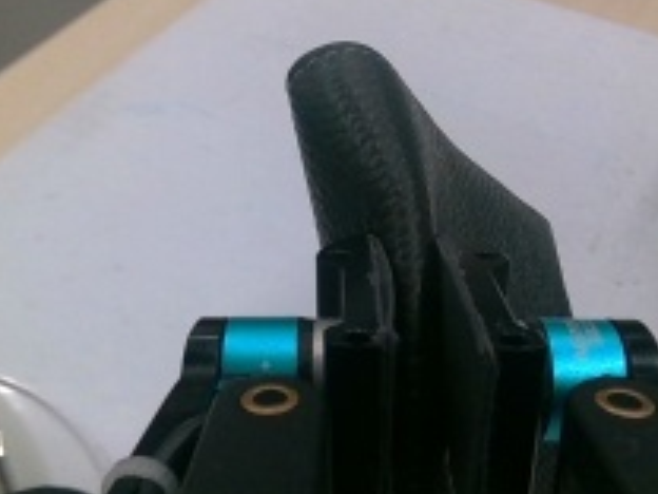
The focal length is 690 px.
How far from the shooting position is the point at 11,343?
270 mm

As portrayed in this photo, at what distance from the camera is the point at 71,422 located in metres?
0.246

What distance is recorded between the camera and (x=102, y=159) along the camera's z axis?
337 mm

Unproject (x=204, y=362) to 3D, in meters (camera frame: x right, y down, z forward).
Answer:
(-0.016, 0.015, 0.086)

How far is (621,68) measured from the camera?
387 millimetres

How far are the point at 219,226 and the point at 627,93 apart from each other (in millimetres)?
233

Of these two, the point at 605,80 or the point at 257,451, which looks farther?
the point at 605,80

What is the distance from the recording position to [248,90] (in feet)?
1.221

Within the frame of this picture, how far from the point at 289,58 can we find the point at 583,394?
343mm

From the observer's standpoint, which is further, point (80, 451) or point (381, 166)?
point (80, 451)

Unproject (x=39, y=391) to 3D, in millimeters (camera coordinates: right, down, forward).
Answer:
(-108, 54, 256)

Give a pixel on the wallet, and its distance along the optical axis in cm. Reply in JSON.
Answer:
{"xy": [431, 210], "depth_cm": 11.3}

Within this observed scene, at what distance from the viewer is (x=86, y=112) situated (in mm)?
360

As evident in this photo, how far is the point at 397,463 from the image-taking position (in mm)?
95

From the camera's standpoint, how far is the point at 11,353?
0.267 m

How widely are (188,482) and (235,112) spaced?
31.5 centimetres

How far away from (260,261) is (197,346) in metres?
0.209

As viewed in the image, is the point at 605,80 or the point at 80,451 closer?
the point at 80,451
